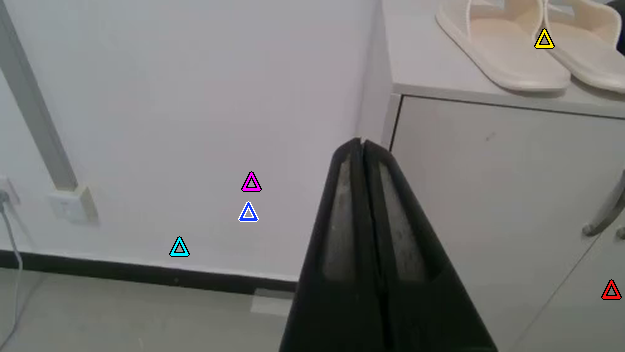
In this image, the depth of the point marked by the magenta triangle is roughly 0.843 meters.
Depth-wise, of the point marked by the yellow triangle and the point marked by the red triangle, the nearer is the point marked by the yellow triangle.
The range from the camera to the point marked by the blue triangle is 0.901 meters.
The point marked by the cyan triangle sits 0.996 meters from the camera.
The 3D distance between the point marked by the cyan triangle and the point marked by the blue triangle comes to 0.226 meters.
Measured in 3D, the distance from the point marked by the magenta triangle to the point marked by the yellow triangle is 0.588 meters.
